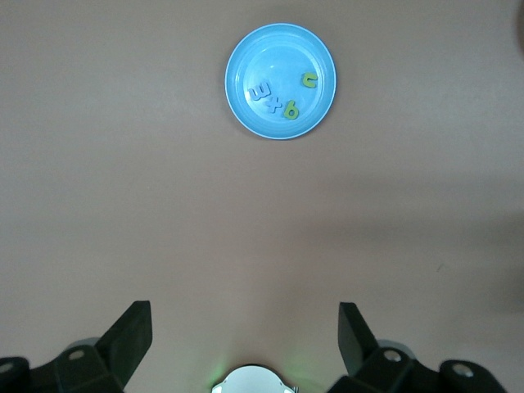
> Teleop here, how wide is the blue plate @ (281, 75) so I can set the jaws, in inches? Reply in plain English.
That'd be about 7.8 inches.
